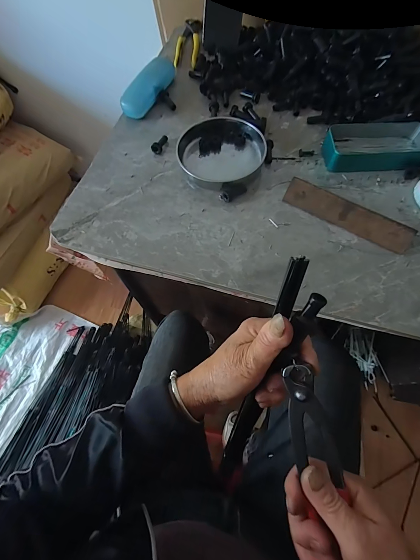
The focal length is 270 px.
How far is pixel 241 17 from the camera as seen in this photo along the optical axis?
1.885 ft

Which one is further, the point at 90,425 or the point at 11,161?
the point at 11,161

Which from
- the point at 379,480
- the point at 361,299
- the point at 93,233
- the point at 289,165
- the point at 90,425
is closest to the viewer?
the point at 90,425

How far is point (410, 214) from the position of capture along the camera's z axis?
41.1cm

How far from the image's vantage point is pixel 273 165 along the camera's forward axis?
1.510 feet

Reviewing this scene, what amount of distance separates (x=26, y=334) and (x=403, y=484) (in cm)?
152.7

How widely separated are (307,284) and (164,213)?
235mm

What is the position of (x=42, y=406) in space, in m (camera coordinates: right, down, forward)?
(-0.614, 0.462, 1.002)

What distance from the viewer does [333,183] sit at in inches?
17.33

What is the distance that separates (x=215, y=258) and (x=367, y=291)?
20.7cm

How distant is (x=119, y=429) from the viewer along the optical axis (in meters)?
0.252

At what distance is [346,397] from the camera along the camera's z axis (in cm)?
44.2

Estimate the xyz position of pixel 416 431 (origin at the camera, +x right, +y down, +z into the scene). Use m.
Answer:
(0.747, 0.548, 0.992)

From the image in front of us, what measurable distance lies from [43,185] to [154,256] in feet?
3.047

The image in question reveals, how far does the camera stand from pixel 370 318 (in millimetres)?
344

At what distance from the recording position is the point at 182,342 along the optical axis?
55.2 cm

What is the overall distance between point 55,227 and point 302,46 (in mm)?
566

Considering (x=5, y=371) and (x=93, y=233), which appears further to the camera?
(x=5, y=371)

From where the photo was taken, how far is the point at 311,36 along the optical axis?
0.529 meters

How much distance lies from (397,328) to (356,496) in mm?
204

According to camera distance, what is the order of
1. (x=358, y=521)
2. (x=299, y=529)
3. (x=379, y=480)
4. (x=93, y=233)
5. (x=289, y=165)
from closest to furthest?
(x=358, y=521) < (x=299, y=529) < (x=93, y=233) < (x=289, y=165) < (x=379, y=480)

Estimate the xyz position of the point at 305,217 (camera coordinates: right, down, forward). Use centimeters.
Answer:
(14.3, -9.5, 41.2)

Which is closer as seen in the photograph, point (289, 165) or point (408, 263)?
point (408, 263)
